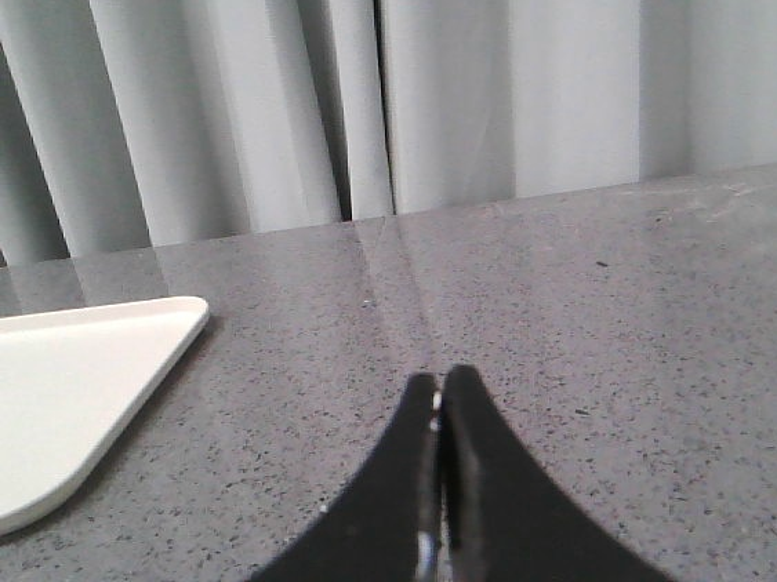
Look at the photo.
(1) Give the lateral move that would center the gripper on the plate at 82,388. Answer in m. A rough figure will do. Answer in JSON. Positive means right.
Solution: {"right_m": -0.21}
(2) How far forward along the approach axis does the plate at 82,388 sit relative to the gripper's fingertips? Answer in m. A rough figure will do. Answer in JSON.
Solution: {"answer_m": 0.24}
